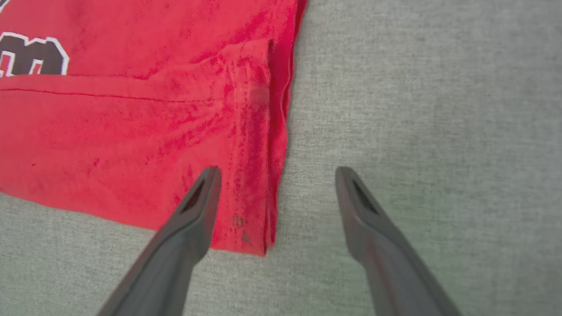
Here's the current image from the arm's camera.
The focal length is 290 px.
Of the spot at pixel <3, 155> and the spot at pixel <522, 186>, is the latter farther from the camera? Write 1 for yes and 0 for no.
0
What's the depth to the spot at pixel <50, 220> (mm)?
About 170 millimeters.
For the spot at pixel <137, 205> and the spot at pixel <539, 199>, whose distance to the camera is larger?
The spot at pixel <137, 205>.
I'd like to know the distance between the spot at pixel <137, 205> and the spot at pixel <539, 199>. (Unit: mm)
About 192 millimeters.
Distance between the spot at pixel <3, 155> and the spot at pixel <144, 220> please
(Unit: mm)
About 111 millimeters.
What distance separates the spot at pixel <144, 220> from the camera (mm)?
About 154 millimeters.
